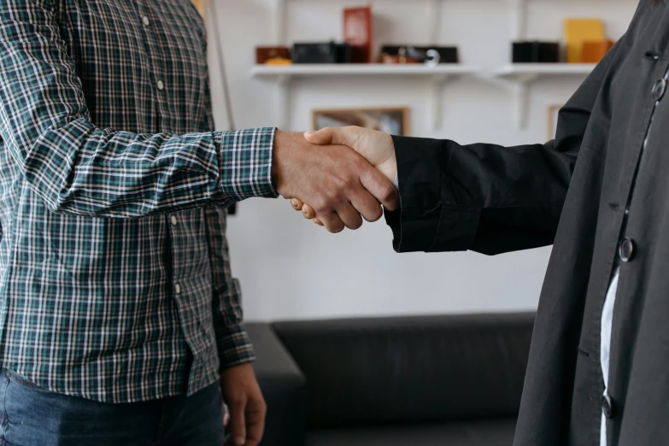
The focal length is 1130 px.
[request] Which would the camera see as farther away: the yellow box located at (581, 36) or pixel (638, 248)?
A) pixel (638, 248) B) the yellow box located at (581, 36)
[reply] B
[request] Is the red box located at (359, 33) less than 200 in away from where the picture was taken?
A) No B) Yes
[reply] B
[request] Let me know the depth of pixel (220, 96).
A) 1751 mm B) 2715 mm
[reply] B
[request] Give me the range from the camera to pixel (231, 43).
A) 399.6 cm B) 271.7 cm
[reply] B
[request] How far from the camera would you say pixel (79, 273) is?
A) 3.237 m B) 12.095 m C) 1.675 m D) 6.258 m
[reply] C
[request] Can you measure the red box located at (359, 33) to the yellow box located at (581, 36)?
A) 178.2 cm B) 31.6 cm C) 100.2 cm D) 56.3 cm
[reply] D
